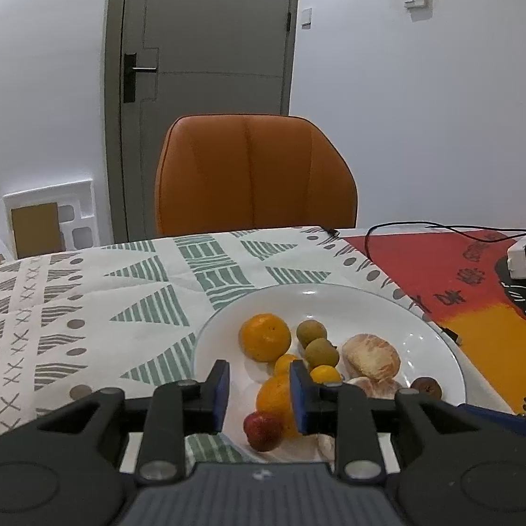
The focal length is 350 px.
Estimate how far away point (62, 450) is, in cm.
5.8
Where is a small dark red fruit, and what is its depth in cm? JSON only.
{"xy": [263, 428], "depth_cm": 17.7}
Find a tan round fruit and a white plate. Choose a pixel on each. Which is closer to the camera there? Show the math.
Tan round fruit: at (320, 352), depth ≈ 26.9 cm
White plate: at (349, 311), depth ≈ 31.6 cm
Comparison: 26.9 < 31.6
Closer: tan round fruit
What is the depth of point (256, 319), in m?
0.277
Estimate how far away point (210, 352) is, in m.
0.251
